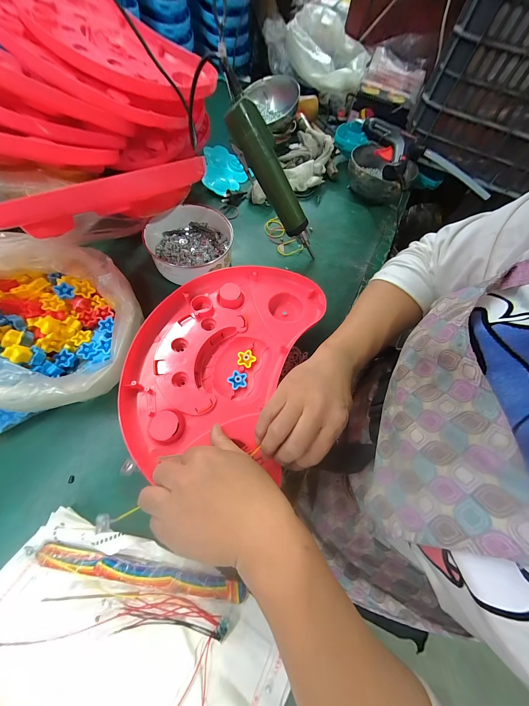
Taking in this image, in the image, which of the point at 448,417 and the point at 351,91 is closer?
the point at 448,417

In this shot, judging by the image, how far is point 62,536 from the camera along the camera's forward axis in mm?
247

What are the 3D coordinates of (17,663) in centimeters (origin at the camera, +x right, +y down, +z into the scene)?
(-21.1, 26.5, 20.2)

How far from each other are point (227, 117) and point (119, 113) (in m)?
0.19

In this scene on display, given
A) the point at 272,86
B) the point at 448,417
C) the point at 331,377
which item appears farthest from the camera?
the point at 272,86

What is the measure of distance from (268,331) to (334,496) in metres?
0.24

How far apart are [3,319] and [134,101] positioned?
37.9 centimetres

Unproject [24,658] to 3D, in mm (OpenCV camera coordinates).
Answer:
(-207, 263, 204)

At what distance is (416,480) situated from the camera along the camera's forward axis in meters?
0.18

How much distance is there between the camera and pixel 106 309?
0.36 meters

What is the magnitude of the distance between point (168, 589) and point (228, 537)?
145 mm

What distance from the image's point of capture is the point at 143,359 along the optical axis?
1.044 feet

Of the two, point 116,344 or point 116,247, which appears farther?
point 116,247

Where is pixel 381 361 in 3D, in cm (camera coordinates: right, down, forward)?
(17.2, 1.3, 34.7)

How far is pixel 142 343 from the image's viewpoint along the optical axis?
1.046 ft

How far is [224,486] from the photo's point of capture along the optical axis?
18.8cm

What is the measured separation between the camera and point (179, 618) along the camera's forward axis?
23.1 centimetres

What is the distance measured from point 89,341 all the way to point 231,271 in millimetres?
231

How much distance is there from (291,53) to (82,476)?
37.23 inches

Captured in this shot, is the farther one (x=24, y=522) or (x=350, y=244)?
(x=350, y=244)

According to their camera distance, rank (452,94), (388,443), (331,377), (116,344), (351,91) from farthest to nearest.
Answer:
(351,91), (452,94), (116,344), (331,377), (388,443)

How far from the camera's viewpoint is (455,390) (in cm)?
18.0

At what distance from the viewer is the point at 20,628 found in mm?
212
